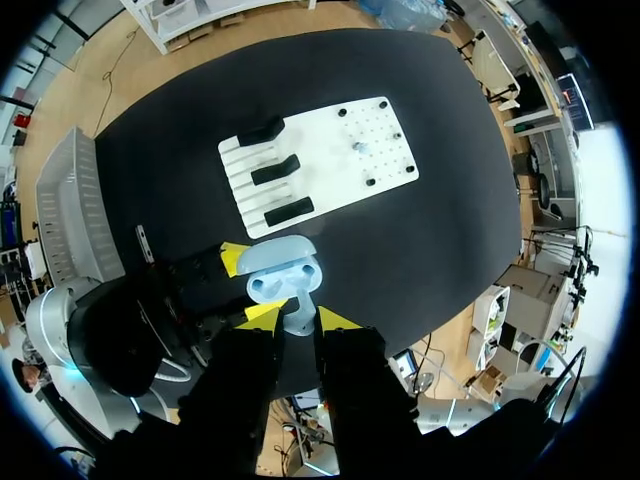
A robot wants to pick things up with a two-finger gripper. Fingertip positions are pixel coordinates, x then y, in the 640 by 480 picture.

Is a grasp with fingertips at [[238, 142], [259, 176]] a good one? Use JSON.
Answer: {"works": false, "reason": "finger_hits_object"}

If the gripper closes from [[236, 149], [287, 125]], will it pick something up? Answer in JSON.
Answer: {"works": true}

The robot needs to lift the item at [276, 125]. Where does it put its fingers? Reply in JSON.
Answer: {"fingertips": [[256, 123], [267, 149]]}

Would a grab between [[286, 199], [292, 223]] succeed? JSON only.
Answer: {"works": true}

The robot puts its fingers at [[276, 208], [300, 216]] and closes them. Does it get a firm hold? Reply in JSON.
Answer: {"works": false, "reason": "too_narrow"}

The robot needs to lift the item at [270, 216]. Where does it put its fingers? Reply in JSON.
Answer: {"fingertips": [[282, 198], [293, 225]]}

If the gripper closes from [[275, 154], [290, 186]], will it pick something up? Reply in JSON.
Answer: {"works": true}

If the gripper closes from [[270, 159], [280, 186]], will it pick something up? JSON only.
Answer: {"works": true}

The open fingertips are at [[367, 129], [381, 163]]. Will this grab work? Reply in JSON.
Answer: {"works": false, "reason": "misses"}

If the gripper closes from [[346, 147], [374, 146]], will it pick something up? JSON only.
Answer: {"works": true}

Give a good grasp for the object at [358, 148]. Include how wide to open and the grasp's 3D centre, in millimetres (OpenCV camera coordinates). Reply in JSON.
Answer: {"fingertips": [[358, 137], [364, 160]], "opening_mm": 38, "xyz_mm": [82, -130, 299]}

